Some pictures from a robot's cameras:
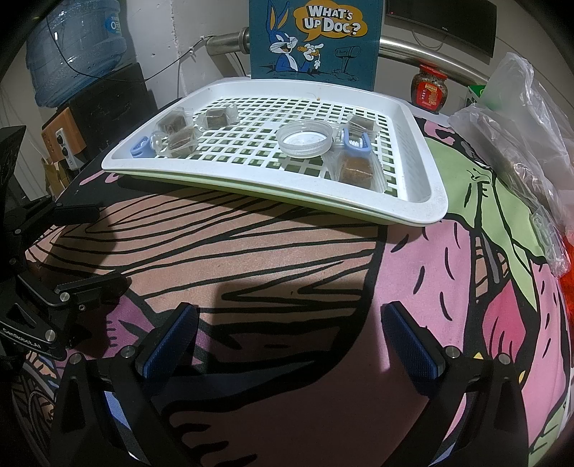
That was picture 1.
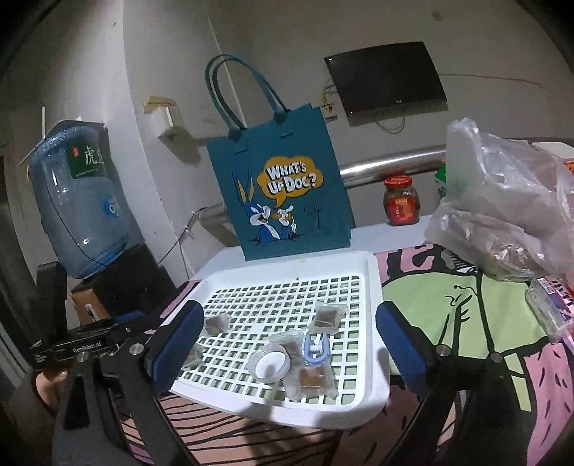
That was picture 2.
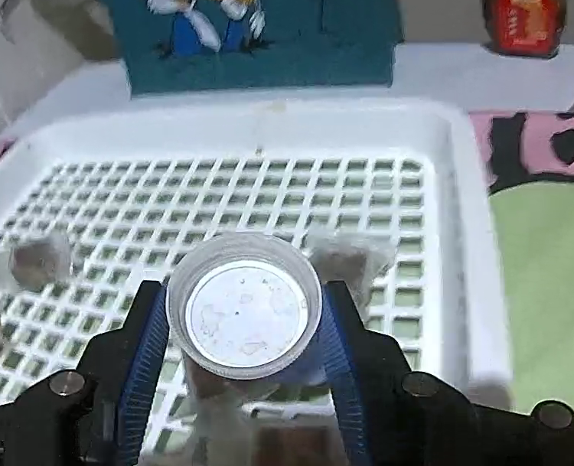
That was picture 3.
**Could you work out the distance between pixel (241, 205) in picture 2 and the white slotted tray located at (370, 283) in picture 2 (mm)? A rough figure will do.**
Somewhere around 345 mm.

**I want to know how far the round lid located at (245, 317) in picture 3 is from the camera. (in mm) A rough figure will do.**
Close to 124 mm.

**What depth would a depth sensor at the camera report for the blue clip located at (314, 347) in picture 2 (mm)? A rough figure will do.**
That's 195 mm.

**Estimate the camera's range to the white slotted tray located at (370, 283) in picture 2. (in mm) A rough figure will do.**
That's 254 mm.

